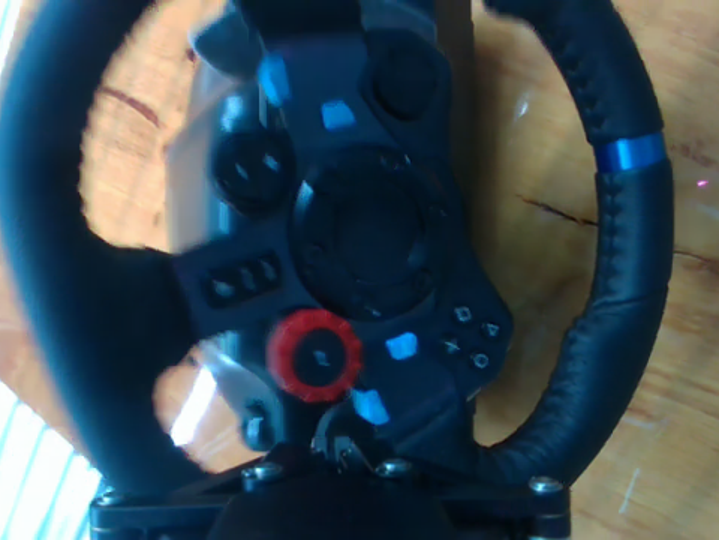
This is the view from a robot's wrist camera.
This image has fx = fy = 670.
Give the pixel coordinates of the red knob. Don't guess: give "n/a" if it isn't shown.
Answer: (315, 356)
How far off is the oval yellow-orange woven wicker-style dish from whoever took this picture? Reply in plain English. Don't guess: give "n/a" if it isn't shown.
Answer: n/a
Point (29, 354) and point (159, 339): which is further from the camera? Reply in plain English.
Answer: Comparing point (29, 354) with point (159, 339), the object at greater depth is point (29, 354).
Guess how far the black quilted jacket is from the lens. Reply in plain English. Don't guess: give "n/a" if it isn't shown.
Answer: n/a
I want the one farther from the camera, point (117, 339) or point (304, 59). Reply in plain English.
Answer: Between point (117, 339) and point (304, 59), the one lying at greater depth is point (304, 59).
